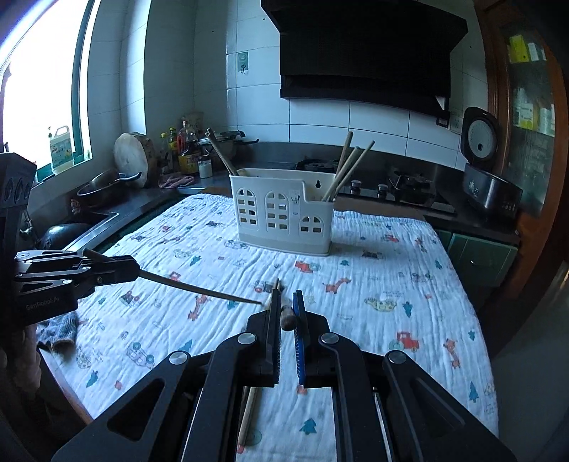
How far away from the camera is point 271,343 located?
0.077 metres

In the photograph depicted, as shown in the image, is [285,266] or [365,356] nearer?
[365,356]

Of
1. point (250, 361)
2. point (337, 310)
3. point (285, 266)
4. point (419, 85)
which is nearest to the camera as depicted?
point (250, 361)

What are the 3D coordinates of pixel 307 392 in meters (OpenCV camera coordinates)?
(0.026, 0.160, 0.192)

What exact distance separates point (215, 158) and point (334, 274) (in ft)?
3.292

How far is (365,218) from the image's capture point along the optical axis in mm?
547

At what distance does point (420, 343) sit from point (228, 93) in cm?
144.2

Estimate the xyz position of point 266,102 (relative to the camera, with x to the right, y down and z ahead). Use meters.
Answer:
(-0.095, -0.796, 1.064)

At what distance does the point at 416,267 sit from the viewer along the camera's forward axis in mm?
371

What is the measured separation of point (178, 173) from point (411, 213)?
1.005 meters

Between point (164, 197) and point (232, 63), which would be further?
point (232, 63)

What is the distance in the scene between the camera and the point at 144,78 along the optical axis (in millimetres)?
723

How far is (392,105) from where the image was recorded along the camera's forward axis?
32.75 inches

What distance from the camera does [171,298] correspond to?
308 mm

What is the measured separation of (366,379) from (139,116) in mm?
1330

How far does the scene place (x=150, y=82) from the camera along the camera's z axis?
77.0 cm

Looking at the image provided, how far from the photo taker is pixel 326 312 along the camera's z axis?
29.1cm

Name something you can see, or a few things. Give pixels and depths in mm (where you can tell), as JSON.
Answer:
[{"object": "rice cooker", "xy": [487, 177]}, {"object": "white utensil holder", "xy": [281, 213], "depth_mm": 386}, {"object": "pan", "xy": [103, 184], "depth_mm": 717}]
